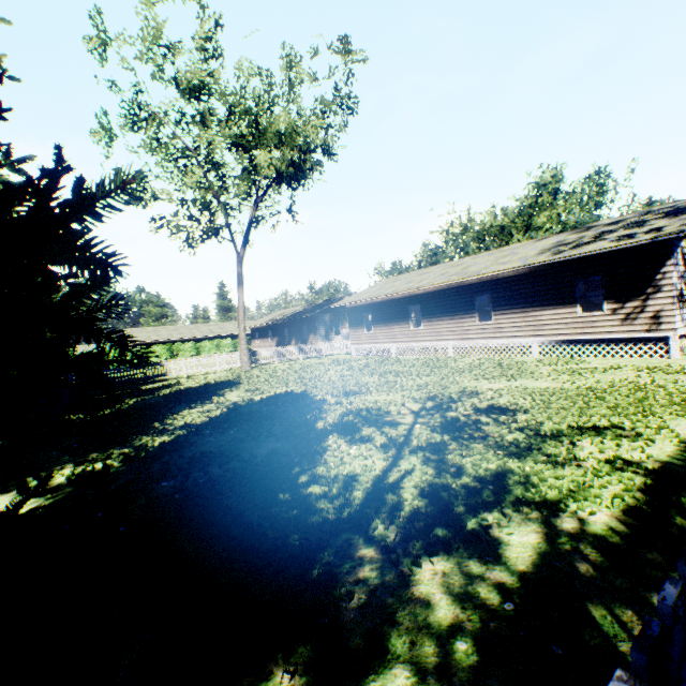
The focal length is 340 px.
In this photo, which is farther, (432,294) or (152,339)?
(152,339)

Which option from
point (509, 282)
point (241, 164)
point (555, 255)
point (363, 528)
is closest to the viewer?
point (363, 528)

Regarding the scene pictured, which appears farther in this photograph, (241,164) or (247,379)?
(241,164)

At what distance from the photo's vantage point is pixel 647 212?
52.1 feet

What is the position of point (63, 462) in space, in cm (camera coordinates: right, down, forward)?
(-595, 255, 730)

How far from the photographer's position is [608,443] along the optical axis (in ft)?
18.4

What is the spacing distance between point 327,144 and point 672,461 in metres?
30.6

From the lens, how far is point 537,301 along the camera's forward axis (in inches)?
644

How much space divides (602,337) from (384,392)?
32.6 feet

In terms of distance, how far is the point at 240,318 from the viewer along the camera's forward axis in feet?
86.8

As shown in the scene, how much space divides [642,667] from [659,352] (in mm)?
16709

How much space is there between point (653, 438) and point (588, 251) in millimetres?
10426

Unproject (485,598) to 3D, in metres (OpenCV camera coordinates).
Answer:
(1.12, 2.01, 2.70)

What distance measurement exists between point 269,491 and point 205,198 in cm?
2222

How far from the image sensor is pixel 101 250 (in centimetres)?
117

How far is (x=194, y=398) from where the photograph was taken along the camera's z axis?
14.5 meters

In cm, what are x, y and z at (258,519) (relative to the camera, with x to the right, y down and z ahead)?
(-100, 209, 406)

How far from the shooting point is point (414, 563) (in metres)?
3.12

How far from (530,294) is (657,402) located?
10.3 metres

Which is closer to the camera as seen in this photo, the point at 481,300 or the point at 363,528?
the point at 363,528

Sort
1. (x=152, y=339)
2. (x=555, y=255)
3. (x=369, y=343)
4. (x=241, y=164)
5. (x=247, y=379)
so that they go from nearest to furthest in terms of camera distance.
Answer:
(x=555, y=255) → (x=247, y=379) → (x=369, y=343) → (x=241, y=164) → (x=152, y=339)

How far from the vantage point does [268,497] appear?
4605 mm

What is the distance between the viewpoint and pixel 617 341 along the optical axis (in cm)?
1405
